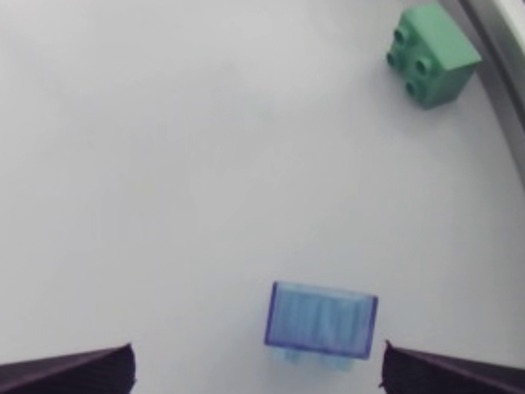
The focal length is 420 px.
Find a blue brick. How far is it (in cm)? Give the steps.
Position in the image: (325, 322)
Edges: (268, 318), (373, 333)
Span in pixels = sqrt((373 - 268)^2 + (333 - 318)^2) = 106 px
Real span ≈ 3.1 cm
Depth = focal length * real span / span in pixels = 420 * 3.1 / 106 = 12.3 cm
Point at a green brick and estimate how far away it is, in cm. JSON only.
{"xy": [433, 52], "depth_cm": 13.4}
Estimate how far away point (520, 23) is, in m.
0.13
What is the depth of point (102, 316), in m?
0.15
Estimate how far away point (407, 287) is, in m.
0.15
